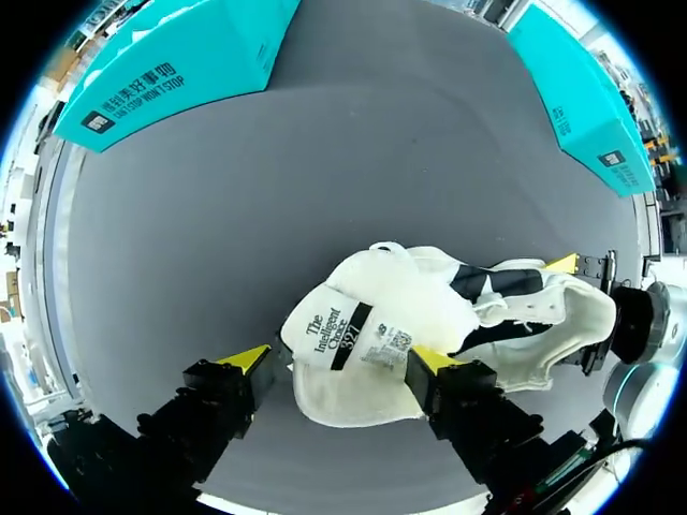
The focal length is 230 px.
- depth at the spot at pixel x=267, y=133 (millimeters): 188
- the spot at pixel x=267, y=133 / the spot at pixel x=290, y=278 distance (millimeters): 143
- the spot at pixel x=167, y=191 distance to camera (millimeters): 190
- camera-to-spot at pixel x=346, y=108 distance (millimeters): 187
